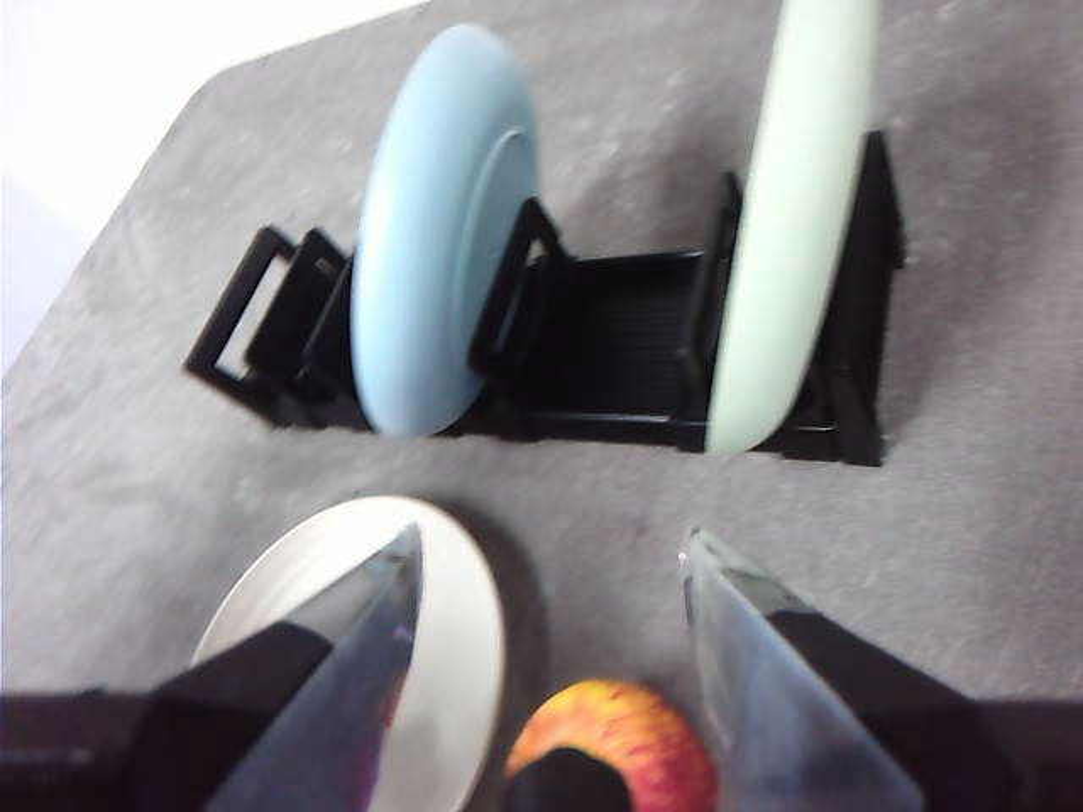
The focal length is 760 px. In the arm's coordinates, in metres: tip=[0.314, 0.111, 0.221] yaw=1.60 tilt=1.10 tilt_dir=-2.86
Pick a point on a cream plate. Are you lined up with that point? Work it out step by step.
Cream plate: at (457, 660)
Where the gripper would land if lowered vertically: (789, 796)
Offset right in the image ≈ -0.145 m
Offset up in the image ≈ 0.068 m
Image right, in the arm's axes = (cos(yaw), sin(yaw)) = (cos(1.60), sin(1.60)) = (-0.029, 1.000)
Image up, in the arm's axes = (-sin(yaw), cos(yaw)) = (-1.000, -0.029)
Move = offset right * image right + offset up * image up = -0.145 * (-0.029, 1.000) + 0.068 * (-1.000, -0.029) = (-0.064, -0.147) m
New position = tip + move = (0.314, 0.111) + (-0.064, -0.147) = (0.250, -0.036) m
Length of the move = sqrt((-0.064)^2 + (-0.147)^2) = 0.160 m
Lined up (within 0.02 m)? 0.160 >= 0.02, so no
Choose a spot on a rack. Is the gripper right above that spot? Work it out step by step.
Rack: at (618, 347)
Where the gripper would land if lowered vertically: (789, 796)
Offset right in the image ≈ -0.049 m
Offset up in the image ≈ 0.226 m
Image right, in the arm's axes = (cos(yaw), sin(yaw)) = (cos(1.60), sin(1.60)) = (-0.029, 1.000)
Image up, in the arm's axes = (-sin(yaw), cos(yaw)) = (-1.000, -0.029)
Move = offset right * image right + offset up * image up = -0.049 * (-0.029, 1.000) + 0.226 * (-1.000, -0.029) = (-0.225, -0.056) m
New position = tip + move = (0.314, 0.111) + (-0.225, -0.056) = (0.089, 0.055) m
Length of the move = sqrt((-0.225)^2 + (-0.056)^2) = 0.232 m
Lined up (within 0.02 m)? 0.232 >= 0.02, so no
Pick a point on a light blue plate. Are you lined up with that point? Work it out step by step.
Light blue plate: at (439, 229)
Where the gripper would land if lowered vertically: (789, 796)
Offset right in the image ≈ -0.072 m
Offset up in the image ≈ 0.174 m
Image right, in the arm's axes = (cos(yaw), sin(yaw)) = (cos(1.60), sin(1.60)) = (-0.029, 1.000)
Image up, in the arm's axes = (-sin(yaw), cos(yaw)) = (-1.000, -0.029)
Move = offset right * image right + offset up * image up = -0.072 * (-0.029, 1.000) + 0.174 * (-1.000, -0.029) = (-0.172, -0.077) m
New position = tip + move = (0.314, 0.111) + (-0.172, -0.077) = (0.142, 0.034) m
Length of the move = sqrt((-0.172)^2 + (-0.077)^2) = 0.188 m
Lined up (within 0.02 m)? 0.188 >= 0.02, so no
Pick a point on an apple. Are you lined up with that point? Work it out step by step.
Apple: at (615, 745)
Where the gripper would land if lowered vertically: (789, 796)
Offset right in the image ≈ -0.045 m
Offset up in the image ≈ 0.007 m
Image right, in the arm's axes = (cos(yaw), sin(yaw)) = (cos(1.60), sin(1.60)) = (-0.029, 1.000)
Image up, in the arm's axes = (-sin(yaw), cos(yaw)) = (-1.000, -0.029)
Move = offset right * image right + offset up * image up = -0.045 * (-0.029, 1.000) + 0.007 * (-1.000, -0.029) = (-0.006, -0.045) m
New position = tip + move = (0.314, 0.111) + (-0.006, -0.045) = (0.308, 0.066) m
Length of the move = sqrt((-0.006)^2 + (-0.045)^2) = 0.045 m
Lined up (within 0.02 m)? 0.045 >= 0.02, so no
